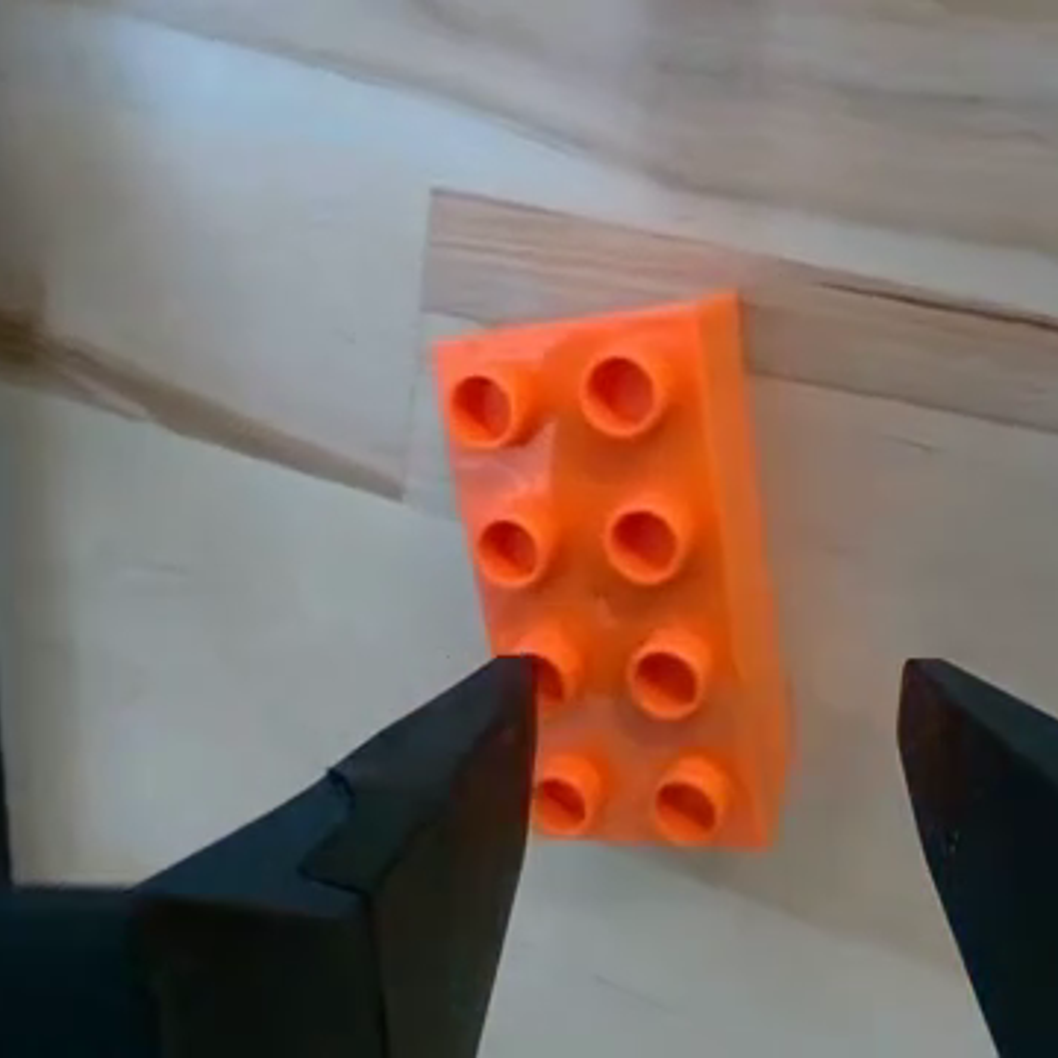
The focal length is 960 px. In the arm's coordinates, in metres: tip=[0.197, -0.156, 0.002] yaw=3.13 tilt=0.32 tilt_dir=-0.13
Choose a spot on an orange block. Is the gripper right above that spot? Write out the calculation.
Orange block: pixel (595, 407)
Where the gripper would land: (732, 703)
Gap right in the picture: about -0.014 m
Gap up in the picture: about 0.034 m
Picture right, in the arm's axes = (cos(yaw), sin(yaw)) = (cos(3.13), sin(3.13)) = (-1.000, 0.012)
Picture up, in the arm's axes = (-sin(yaw), cos(yaw)) = (-0.012, -1.000)
Move = gap right * picture right + gap up * picture up = -0.014 * (-1.000, 0.012) + 0.034 * (-0.012, -1.000) = (0.014, -0.034) m
New position = tip + move = (0.197, -0.156) + (0.014, -0.034) = (0.211, -0.190) m
Distance to move = sqrt(0.014^2 + (-0.034)^2) = 0.037 m
Lined up (within 0.02 m)? 0.037 >= 0.02, so no
